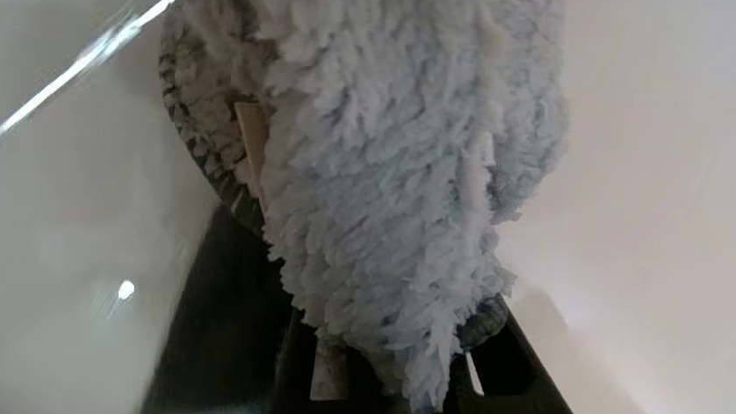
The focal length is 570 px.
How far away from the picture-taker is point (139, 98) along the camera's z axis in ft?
0.369

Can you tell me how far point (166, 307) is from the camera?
13.1 centimetres

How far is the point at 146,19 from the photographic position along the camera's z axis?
0.352 ft

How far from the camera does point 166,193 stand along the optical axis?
0.398 ft

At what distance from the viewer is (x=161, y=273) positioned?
0.419 feet

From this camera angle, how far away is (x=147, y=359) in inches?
5.34
